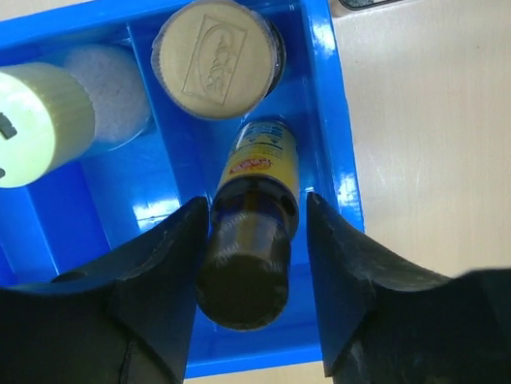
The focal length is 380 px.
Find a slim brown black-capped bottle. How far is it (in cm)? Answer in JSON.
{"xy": [243, 281], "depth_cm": 10.7}
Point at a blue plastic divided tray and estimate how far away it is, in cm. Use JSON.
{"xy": [28, 234], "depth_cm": 27.8}
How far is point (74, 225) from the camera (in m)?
0.241
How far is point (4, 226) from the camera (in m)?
0.277
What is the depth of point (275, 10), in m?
0.223
